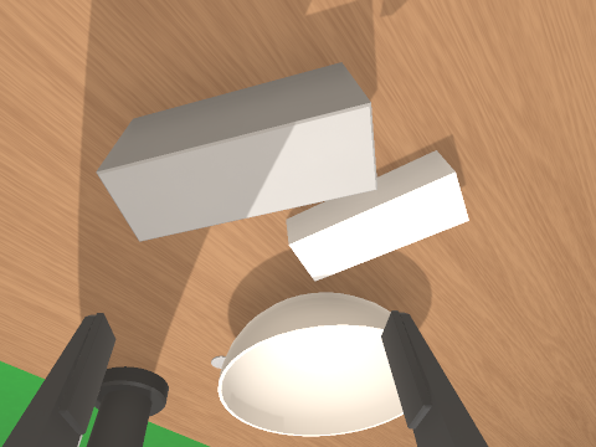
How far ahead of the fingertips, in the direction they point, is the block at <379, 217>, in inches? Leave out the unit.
4.9

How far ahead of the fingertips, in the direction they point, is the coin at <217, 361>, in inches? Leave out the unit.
5.6

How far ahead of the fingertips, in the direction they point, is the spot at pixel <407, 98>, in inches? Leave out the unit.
6.3

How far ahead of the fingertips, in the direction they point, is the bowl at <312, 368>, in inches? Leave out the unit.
5.1

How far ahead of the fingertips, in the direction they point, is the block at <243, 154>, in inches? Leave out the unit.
3.4

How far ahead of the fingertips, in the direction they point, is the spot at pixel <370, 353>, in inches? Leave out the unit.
5.1

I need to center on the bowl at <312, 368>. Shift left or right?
right

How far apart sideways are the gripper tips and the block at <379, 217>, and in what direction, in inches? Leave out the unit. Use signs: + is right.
3.5

